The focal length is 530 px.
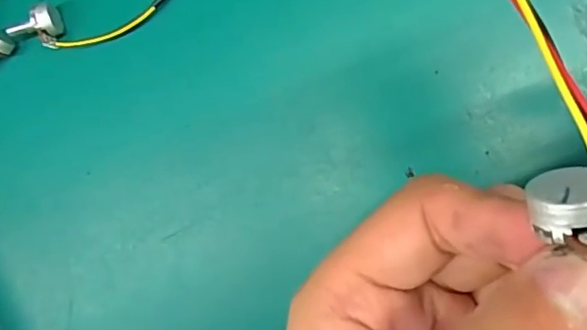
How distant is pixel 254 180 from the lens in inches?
10.00

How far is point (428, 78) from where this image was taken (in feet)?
0.79

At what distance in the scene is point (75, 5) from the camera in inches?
10.85

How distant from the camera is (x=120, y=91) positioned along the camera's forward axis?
26.8cm

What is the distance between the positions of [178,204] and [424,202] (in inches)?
6.39

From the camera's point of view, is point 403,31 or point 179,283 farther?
point 179,283

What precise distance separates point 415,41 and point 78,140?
17.4cm

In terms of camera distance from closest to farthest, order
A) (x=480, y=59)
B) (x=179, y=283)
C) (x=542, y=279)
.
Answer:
(x=542, y=279) < (x=480, y=59) < (x=179, y=283)

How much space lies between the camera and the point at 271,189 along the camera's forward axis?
0.25 metres

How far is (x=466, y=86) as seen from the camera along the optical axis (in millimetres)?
239

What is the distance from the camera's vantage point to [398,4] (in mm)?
238

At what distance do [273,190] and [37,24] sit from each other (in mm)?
138

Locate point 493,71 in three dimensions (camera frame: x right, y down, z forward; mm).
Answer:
(91, -42, 235)

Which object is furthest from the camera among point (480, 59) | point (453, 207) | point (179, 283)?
point (179, 283)

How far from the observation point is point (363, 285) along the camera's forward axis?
13.1 centimetres

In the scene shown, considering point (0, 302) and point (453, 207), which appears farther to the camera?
point (0, 302)

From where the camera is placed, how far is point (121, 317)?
0.893 ft

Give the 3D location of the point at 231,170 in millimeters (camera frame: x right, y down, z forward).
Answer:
(-29, 2, 256)

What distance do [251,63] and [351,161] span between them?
2.64 inches

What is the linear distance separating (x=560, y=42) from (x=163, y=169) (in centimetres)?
19.5

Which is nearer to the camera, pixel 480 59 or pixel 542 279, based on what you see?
pixel 542 279

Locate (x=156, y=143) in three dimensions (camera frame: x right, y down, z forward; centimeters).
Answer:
(-6.7, -1.1, 26.6)
